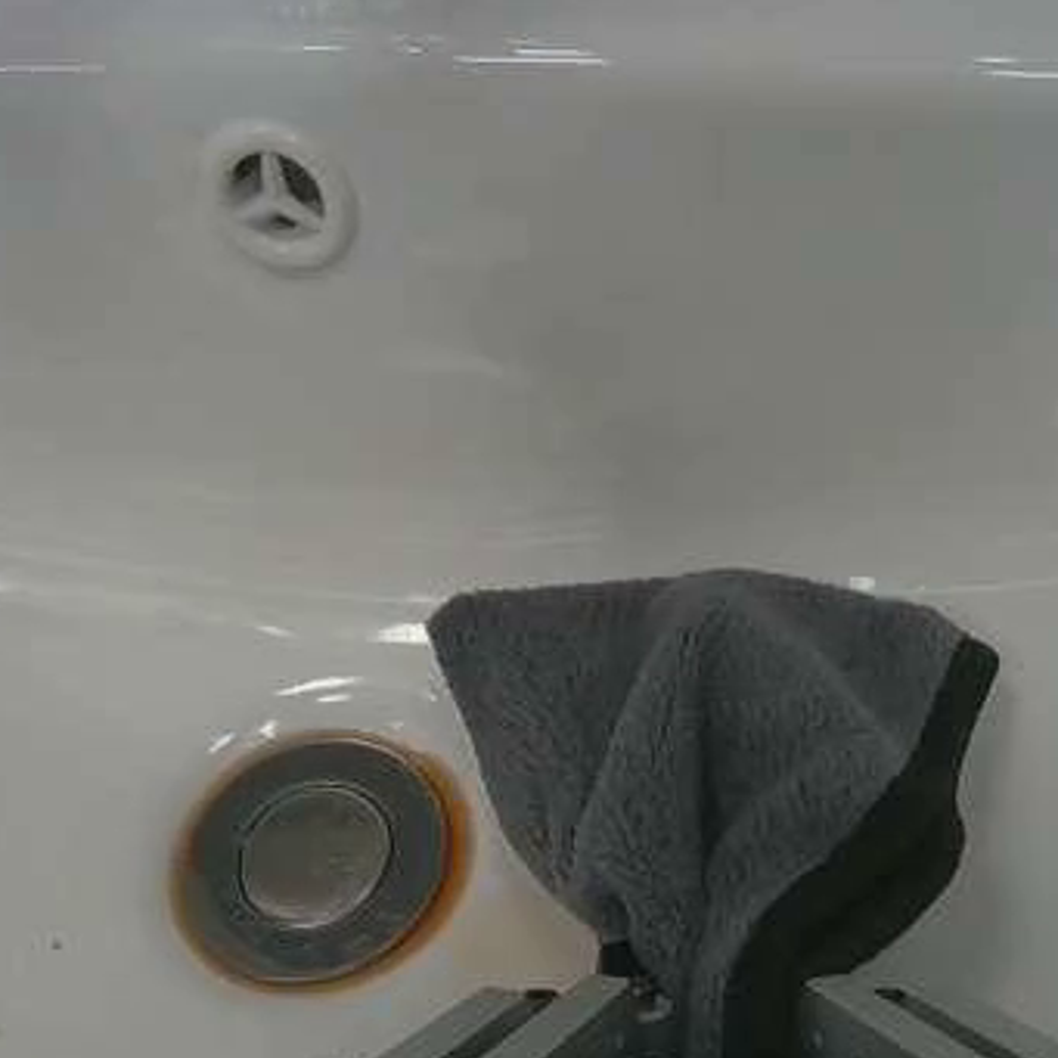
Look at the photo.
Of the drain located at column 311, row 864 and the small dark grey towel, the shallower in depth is the small dark grey towel.
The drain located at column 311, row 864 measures 6 cm across.
